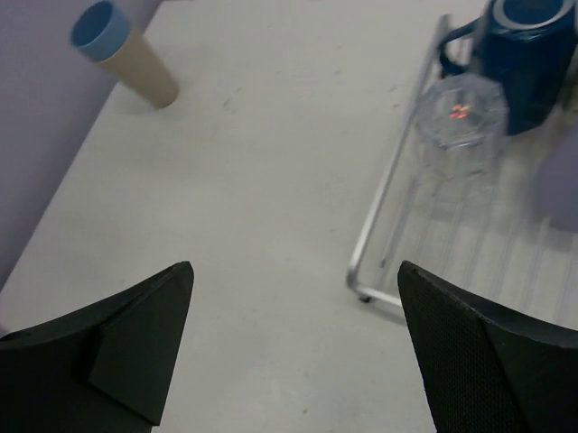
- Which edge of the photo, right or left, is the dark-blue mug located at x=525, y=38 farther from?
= left
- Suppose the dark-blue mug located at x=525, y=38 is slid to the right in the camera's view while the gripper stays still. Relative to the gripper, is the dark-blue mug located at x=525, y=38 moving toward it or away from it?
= away from it
